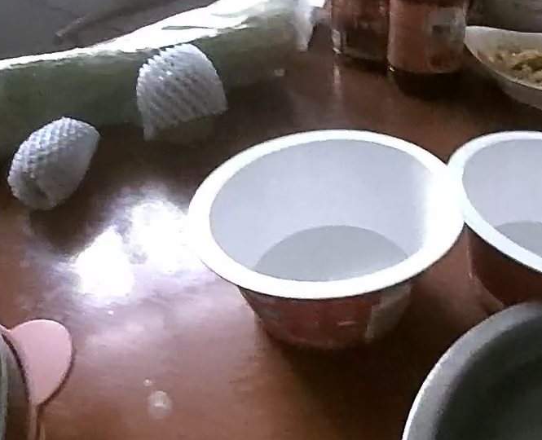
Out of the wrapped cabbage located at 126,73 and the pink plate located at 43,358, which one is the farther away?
wrapped cabbage

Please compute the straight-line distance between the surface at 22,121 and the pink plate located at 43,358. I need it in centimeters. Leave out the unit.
27.0

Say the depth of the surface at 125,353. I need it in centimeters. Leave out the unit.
22.0

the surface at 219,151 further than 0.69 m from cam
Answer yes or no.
No.

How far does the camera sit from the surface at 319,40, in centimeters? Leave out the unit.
52.1

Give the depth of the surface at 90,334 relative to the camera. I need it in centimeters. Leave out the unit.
23.4

